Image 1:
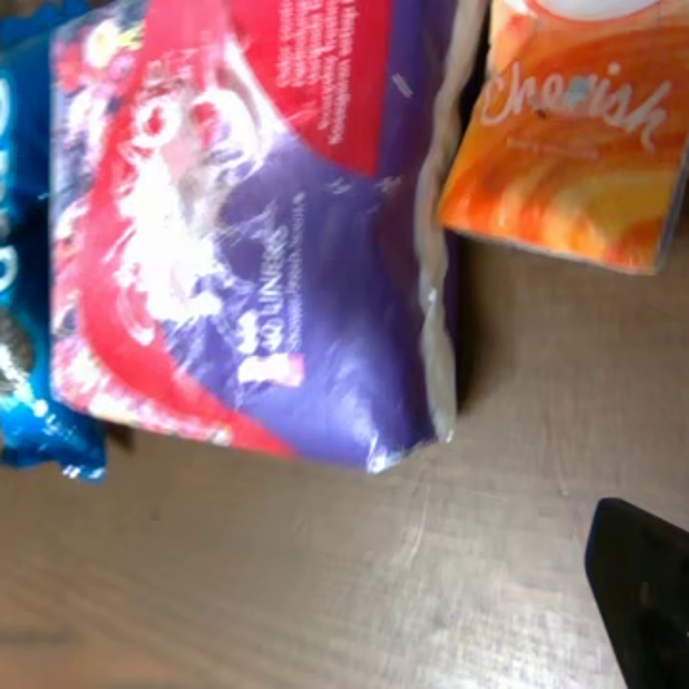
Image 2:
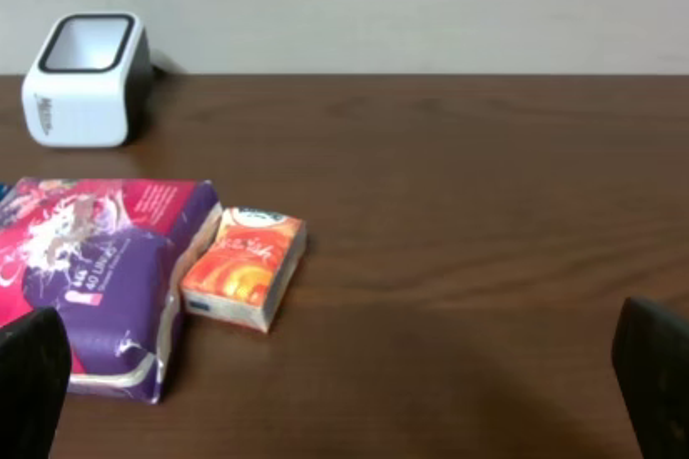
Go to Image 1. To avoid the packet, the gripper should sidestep left.
